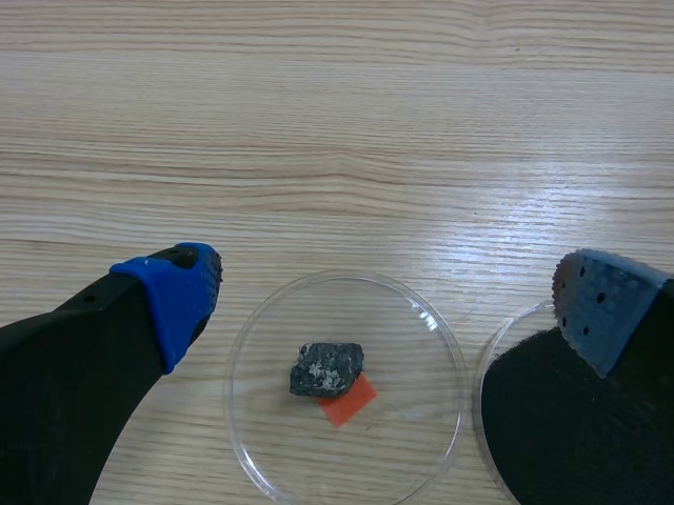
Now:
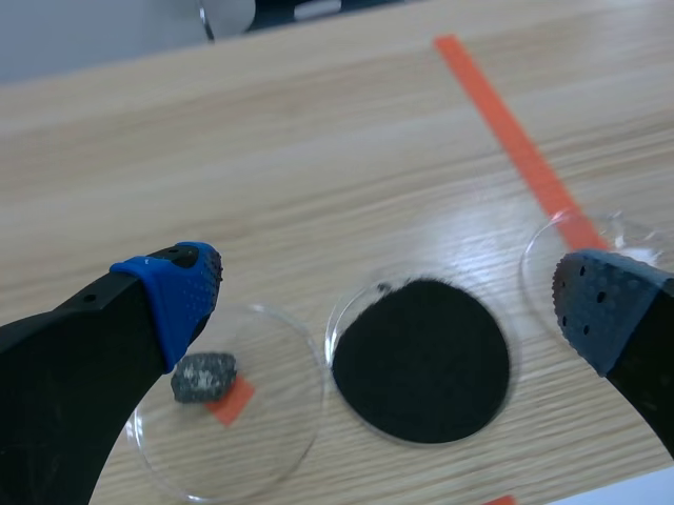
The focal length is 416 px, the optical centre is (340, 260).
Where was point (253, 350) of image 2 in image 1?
[382, 343]
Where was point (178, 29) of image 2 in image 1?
out of view
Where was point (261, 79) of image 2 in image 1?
out of view
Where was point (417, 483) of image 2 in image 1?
out of view
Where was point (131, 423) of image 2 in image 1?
[227, 386]
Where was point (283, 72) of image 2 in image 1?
out of view
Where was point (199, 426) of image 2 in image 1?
[304, 416]
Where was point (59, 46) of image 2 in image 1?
out of view
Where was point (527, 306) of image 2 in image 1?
out of view
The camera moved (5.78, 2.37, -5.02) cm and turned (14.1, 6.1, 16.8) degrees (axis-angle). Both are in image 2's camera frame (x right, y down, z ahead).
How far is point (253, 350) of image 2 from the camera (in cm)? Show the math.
In image 1: (382, 343)
Lens distortion: small
With the camera's turn undone = (382, 343) rotated by (-14.1, -6.1, -16.8) degrees = (379, 444)
Disparity in x = 379 - 253 = 126 px
Pixels from centre = 379 - 340 = 39 px
Depth = (focal length × move right - pixels from centre × move ahead) / disparity = (416 × 5.78 - 39 × (-5.02)) / 126 = (2404.48 - (-195.78)) / 126 = 2600.26 / 126 = 20.6 cm
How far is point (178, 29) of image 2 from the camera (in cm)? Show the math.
In image 1: out of view, so can't triangulate
Estimated depth ≈ 99.3 cm
